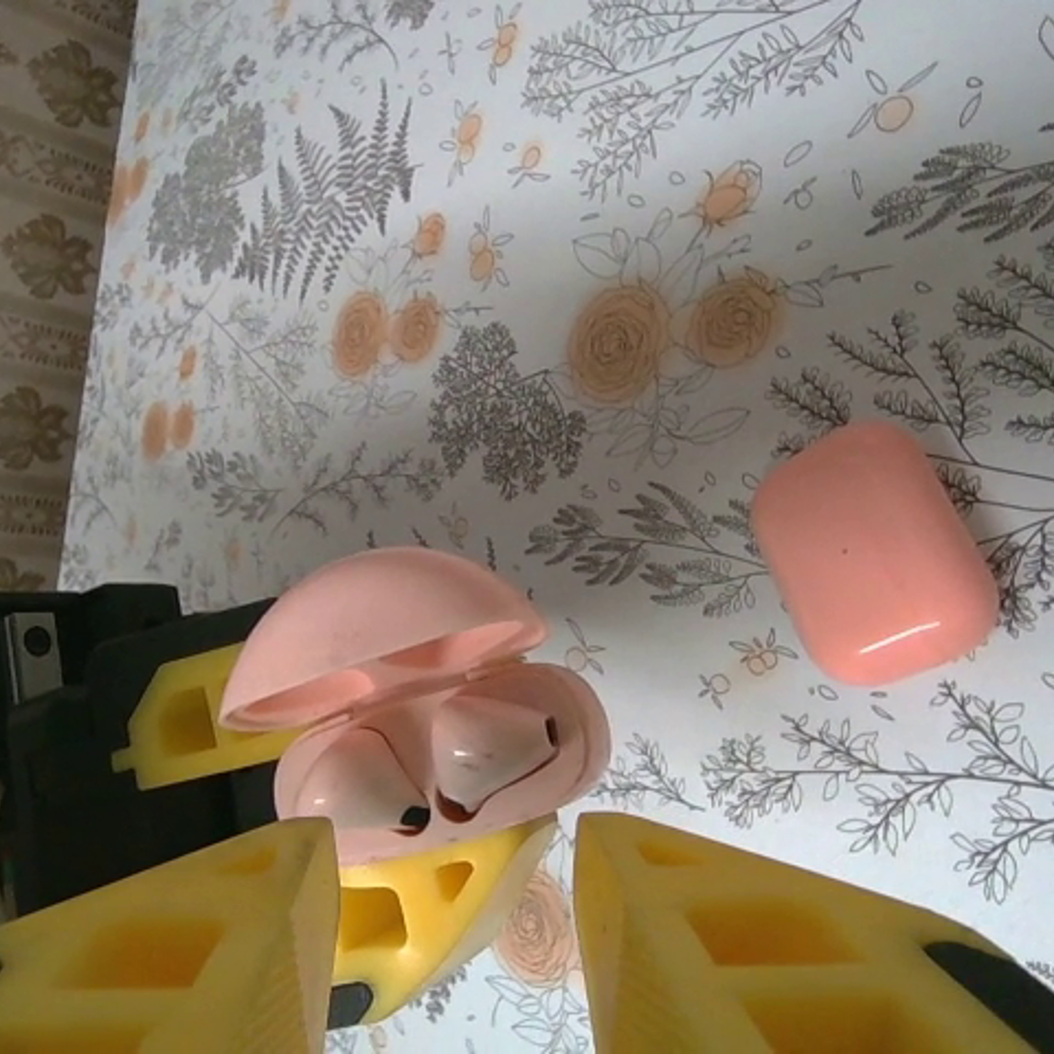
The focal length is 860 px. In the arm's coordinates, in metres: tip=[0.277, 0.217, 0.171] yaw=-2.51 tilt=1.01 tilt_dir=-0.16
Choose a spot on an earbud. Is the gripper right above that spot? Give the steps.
Earbud: pixel (490, 741)
Where the gripper would land: (961, 766)
Gap right in the image ≈ -0.008 m
Gap up in the image ≈ 0.011 m
Image right, in the arm's axes = (cos(yaw), sin(yaw)) = (cos(-2.51), sin(-2.51)) = (-0.807, -0.590)
Image up, in the arm's axes = (-sin(yaw), cos(yaw)) = (0.590, -0.807)
Move = gap right · image right + gap up · image up = -0.008 · (-0.807, -0.590) + 0.011 · (0.590, -0.807) = (0.013, -0.004) m
Goal = tip + move = (0.277, 0.217) + (0.013, -0.004) = (0.290, 0.213) m
Distance to move = √(0.013² + (-0.004)²) = 0.014 m
Lined up (within 0.02 m)? 0.014 < 0.02, so yes
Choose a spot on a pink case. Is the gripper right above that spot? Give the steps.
Pink case: pixel (886, 582)
Where the gripper would land: (961, 766)
Gap right in the image ≈ -0.003 m
Gap up in the image ≈ 0.041 m
Image right, in the arm's axes = (cos(yaw), sin(yaw)) = (cos(-2.51), sin(-2.51)) = (-0.807, -0.590)
Image up, in the arm's axes = (-sin(yaw), cos(yaw)) = (0.590, -0.807)
Move = gap right · image right + gap up · image up = -0.003 · (-0.807, -0.590) + 0.041 · (0.590, -0.807) = (0.027, -0.031) m
Goal = tip + move = (0.277, 0.217) + (0.027, -0.031) = (0.304, 0.186) m
Distance to move = √(0.027² + (-0.031)²) = 0.041 m
Lined up (within 0.02 m)? 0.041 ≥ 0.02, so no
